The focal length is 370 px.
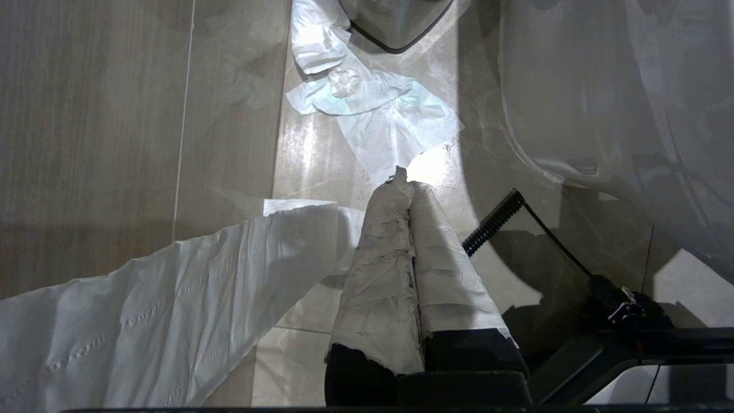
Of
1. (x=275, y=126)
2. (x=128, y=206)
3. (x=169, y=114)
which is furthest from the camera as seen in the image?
(x=275, y=126)

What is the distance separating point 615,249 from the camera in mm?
615

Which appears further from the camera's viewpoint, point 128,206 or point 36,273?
point 128,206

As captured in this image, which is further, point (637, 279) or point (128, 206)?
point (637, 279)

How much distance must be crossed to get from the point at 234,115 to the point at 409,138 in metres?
0.265

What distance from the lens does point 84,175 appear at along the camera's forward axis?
0.743 ft

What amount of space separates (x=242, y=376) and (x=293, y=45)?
0.510 m

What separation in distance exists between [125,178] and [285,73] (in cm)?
36.3

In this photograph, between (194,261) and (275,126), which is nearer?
(194,261)

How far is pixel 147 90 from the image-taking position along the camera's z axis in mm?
272

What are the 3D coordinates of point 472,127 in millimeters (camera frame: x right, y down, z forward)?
(166, -129, 595)

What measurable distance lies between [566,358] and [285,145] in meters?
0.477

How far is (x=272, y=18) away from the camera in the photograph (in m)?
0.498

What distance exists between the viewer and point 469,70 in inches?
23.19

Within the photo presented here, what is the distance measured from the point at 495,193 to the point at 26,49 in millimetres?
563

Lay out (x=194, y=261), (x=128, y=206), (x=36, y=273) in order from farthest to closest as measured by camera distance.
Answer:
(x=128, y=206), (x=36, y=273), (x=194, y=261)

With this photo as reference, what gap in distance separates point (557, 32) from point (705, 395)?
1.342 feet

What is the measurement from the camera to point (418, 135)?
0.583 meters

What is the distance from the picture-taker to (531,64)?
50.8 centimetres

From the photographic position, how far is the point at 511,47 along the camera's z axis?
55.5 cm

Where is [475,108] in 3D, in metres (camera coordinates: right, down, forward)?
(0.169, -0.159, 0.593)

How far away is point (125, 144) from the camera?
0.259m

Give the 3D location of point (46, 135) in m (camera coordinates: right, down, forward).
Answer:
(-0.168, -0.038, 0.196)
